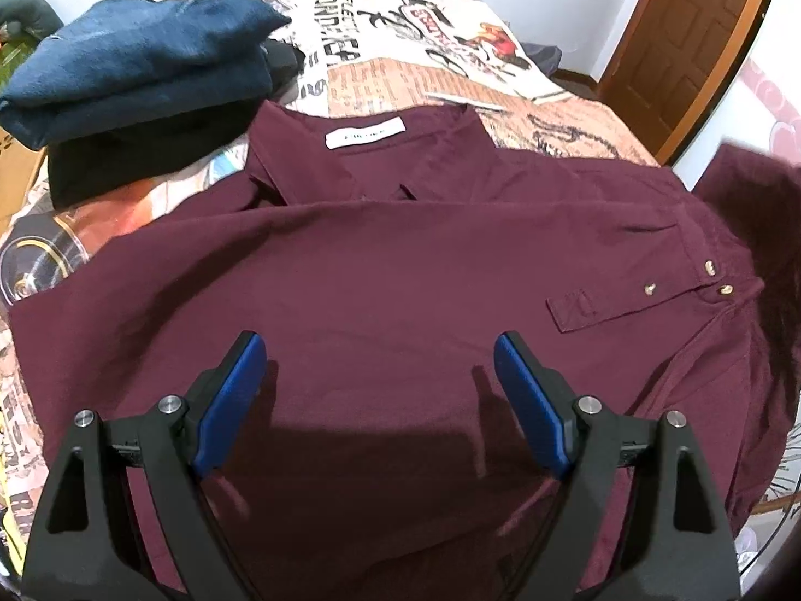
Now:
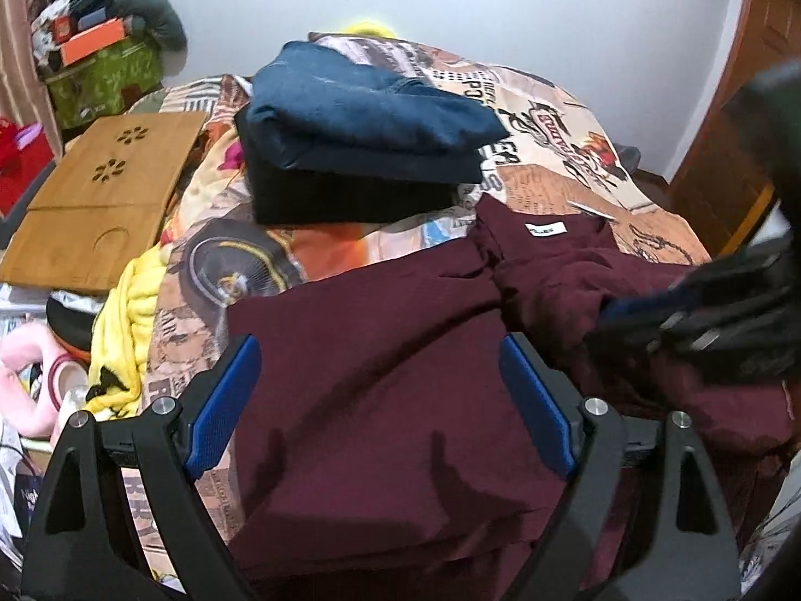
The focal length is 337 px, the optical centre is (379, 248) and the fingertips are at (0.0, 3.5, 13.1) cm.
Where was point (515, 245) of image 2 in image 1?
[287, 161]
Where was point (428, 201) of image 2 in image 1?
[227, 130]
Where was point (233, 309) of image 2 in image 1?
[12, 314]
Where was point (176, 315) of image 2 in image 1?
out of view
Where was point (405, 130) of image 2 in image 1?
[132, 60]
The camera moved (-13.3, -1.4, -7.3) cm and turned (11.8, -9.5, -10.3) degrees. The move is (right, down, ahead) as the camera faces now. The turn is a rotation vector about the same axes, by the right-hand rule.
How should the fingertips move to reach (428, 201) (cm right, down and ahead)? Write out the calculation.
Match in image 1: (227, 130)
Lens distortion: too large to triangulate
Estimated depth ~ 36.5 cm
Right of the camera = (x - centre x) * depth / focal length = (428 - 379) * 36.5 / 337 = 5.3 cm
Down from the camera = (y - centre y) * depth / focal length = (201 - 248) * 36.5 / 337 = -5.1 cm
Offset = (right, down, depth) - fingertips = (5.3, -5.1, 36.5) - (0.0, 3.5, 13.1) = (5.3, -8.6, 23.4) cm
Would the fingertips close on that exact spot? no
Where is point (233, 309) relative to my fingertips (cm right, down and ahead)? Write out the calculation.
Match in image 1: (12, 314)
Lens distortion: too large to triangulate
Estimated depth ~ 22.8 cm
Right of the camera ~ -10.8 cm
Down from the camera ~ 4.5 cm
Offset = (right, down, depth) - fingertips = (-10.8, 4.5, 22.8) - (0.0, 3.5, 13.1) = (-10.8, 1.0, 9.7) cm
Would the fingertips close on that exact spot? no
